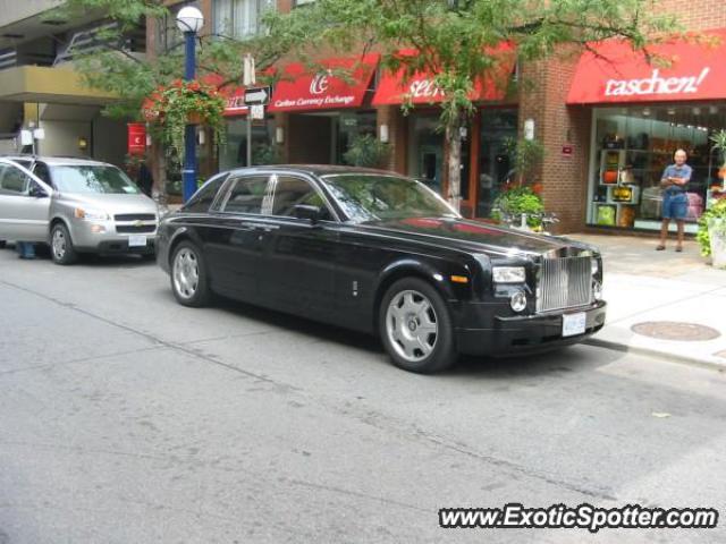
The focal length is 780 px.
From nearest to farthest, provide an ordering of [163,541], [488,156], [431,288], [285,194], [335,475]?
[163,541]
[335,475]
[431,288]
[285,194]
[488,156]

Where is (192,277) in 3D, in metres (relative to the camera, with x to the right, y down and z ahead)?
(-1.95, 0.06, 8.91)

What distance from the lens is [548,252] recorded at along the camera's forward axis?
630cm

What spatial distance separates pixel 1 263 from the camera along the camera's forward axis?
41.5ft

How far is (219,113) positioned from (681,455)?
38.9 ft

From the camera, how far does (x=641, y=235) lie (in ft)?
54.9

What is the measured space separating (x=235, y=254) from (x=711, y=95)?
9.90m

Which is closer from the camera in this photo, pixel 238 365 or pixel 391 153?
pixel 238 365

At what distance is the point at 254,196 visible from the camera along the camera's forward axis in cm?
827

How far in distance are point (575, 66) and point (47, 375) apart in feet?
44.2

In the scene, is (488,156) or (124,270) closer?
(124,270)

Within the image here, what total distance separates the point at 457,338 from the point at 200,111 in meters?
9.60

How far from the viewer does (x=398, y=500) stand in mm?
3971

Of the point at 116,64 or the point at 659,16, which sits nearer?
the point at 659,16

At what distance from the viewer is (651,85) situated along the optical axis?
14.8 meters

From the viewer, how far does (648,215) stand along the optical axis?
16766 mm

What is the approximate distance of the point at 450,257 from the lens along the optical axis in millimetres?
6152

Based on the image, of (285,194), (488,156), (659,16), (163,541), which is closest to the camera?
(163,541)

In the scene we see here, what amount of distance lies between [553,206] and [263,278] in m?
10.2

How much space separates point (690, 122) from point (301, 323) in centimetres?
1128

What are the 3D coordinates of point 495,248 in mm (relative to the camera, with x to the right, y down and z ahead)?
(1048, -184, 6195)

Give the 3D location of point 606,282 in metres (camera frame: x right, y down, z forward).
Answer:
(3.41, 0.15, 10.95)

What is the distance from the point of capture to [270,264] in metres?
7.72
